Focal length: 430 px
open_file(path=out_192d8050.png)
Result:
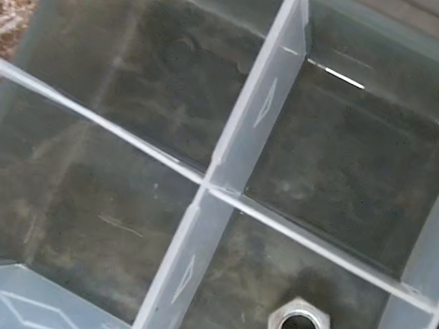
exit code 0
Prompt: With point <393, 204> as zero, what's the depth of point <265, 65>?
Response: -3.9 centimetres

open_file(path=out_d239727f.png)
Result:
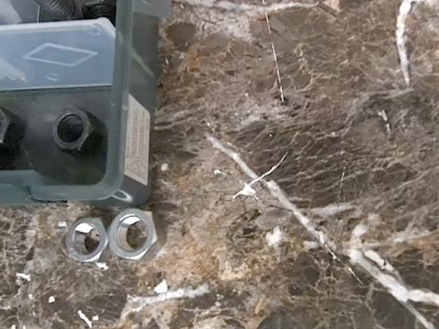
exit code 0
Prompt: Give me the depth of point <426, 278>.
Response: 18.9 centimetres

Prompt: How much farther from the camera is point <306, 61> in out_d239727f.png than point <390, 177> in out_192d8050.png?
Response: 6.4 centimetres

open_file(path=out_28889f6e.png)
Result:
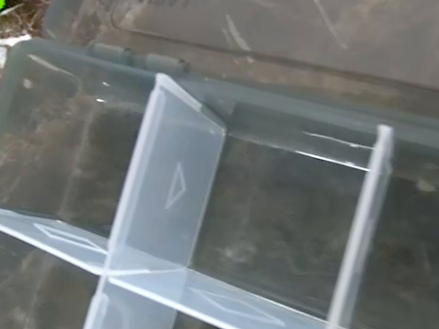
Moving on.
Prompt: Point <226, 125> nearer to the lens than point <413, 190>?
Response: no

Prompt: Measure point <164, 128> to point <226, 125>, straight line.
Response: 4.4 centimetres

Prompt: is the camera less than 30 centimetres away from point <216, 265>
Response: yes

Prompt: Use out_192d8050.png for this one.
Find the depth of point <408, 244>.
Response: 16.2 centimetres

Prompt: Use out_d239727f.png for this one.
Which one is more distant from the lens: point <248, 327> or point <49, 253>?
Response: point <49, 253>

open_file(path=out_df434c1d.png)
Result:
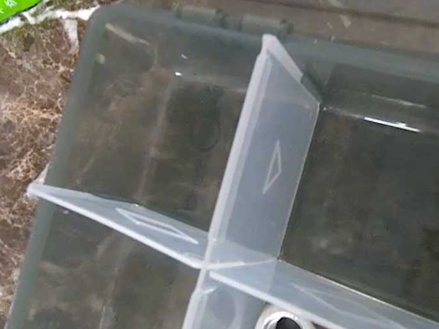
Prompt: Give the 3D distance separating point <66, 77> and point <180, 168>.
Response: 8.6 centimetres

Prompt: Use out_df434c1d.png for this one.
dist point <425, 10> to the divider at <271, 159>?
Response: 8.2 centimetres

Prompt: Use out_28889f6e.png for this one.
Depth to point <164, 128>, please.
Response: 15.2 centimetres

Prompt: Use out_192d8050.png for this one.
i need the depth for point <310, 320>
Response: 16.4 centimetres

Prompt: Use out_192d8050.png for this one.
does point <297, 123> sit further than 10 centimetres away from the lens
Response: yes

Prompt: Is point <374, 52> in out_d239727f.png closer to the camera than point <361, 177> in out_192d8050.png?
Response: no

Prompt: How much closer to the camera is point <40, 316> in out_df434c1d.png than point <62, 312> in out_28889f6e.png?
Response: 4.6 centimetres

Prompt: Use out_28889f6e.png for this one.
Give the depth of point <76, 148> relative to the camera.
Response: 22.6 centimetres

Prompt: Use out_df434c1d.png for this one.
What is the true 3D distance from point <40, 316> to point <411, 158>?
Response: 14.6 centimetres

